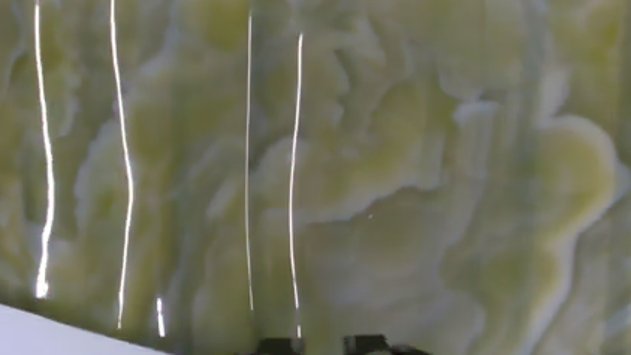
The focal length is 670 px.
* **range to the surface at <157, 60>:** 31.3 cm.
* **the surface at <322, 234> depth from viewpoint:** 30.5 cm.
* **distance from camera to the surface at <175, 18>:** 30.9 cm.
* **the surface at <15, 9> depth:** 32.7 cm.
